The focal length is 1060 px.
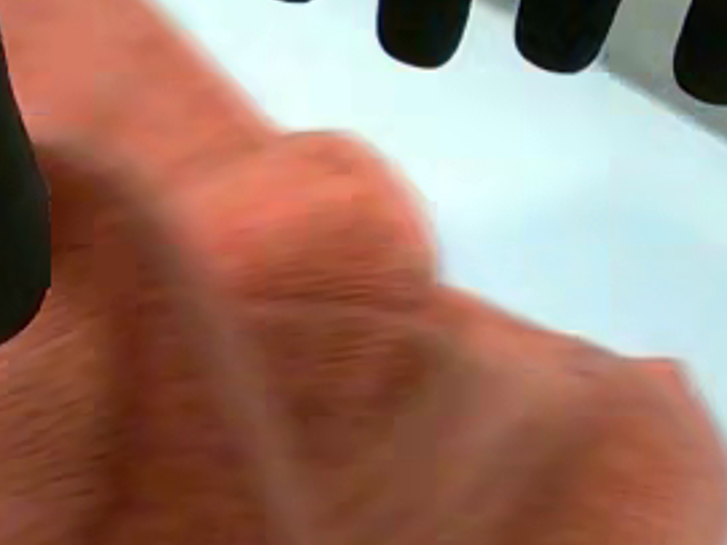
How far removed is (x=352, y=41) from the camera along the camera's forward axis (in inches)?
20.22

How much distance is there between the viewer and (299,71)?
45.4cm

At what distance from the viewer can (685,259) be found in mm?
447

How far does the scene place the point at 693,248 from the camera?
0.463m

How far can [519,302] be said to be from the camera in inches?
14.05

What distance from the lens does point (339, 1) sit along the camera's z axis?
0.560 m

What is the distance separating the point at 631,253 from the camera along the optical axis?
43.1 centimetres

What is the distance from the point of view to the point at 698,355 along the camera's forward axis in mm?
376
